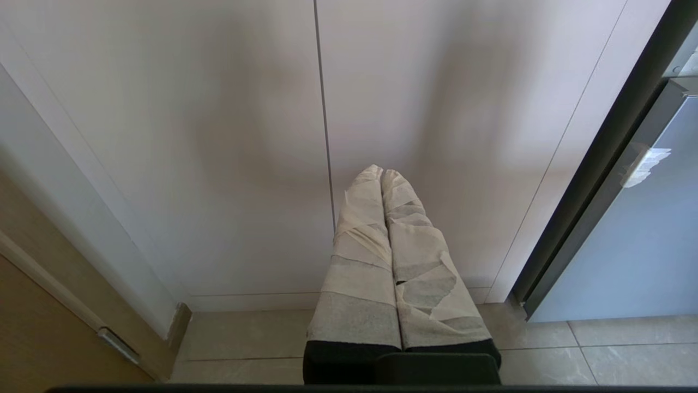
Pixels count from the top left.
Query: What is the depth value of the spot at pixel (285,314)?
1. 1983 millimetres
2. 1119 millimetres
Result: 2
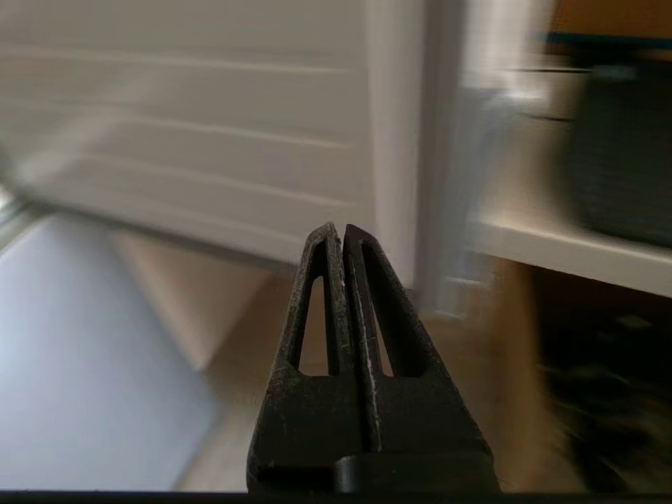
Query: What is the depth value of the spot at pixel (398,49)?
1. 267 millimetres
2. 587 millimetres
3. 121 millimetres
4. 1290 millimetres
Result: 1
